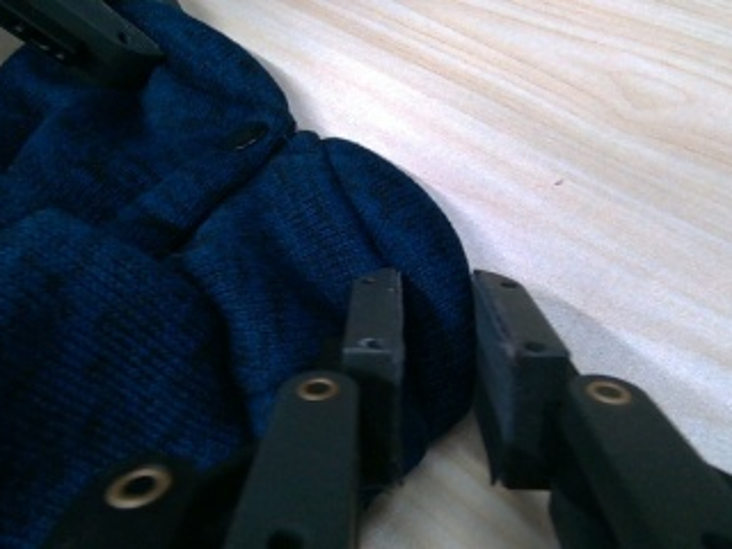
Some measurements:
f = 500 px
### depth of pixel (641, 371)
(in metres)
0.105 metres

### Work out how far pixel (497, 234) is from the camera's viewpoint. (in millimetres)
124 millimetres

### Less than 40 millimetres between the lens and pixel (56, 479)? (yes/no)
No

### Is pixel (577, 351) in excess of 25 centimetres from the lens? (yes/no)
No

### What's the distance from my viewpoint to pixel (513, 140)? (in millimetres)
133 millimetres

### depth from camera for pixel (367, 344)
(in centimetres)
7.3 centimetres

